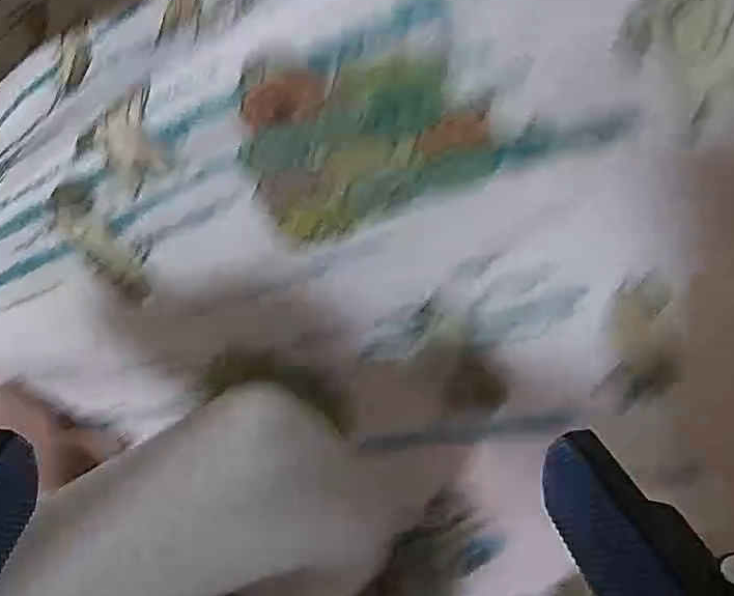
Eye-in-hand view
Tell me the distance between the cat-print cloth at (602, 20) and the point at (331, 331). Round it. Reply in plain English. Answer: Looks like 0.15 meters.
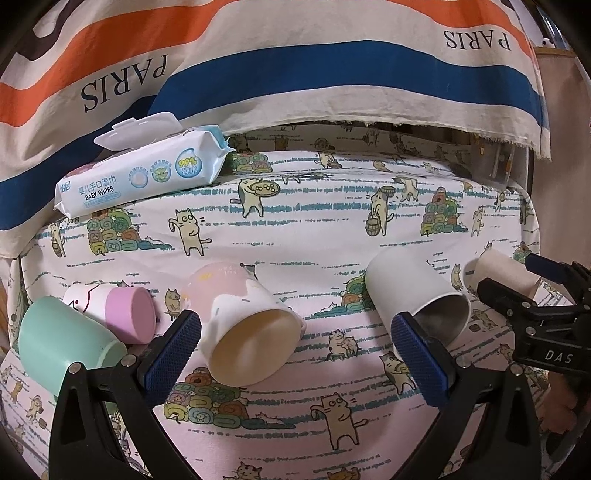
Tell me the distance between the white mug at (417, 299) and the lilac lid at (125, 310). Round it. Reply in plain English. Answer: Looks like 0.28 meters.
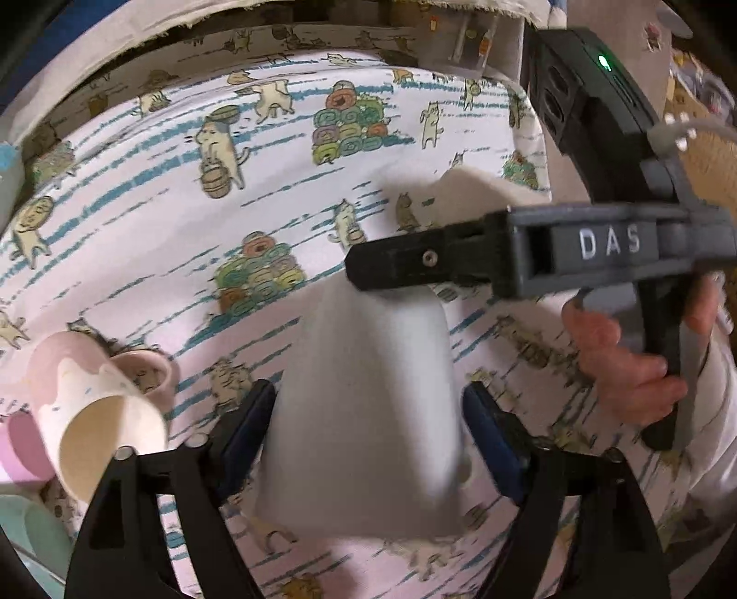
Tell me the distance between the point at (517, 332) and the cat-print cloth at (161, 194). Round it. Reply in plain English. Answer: Looks like 0.26 meters.
